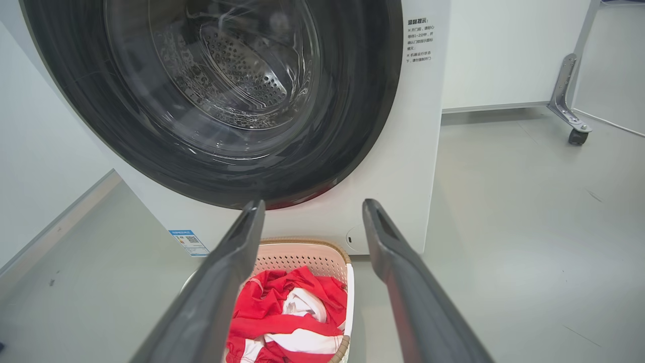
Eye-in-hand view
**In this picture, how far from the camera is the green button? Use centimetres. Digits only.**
not found

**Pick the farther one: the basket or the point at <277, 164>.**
basket

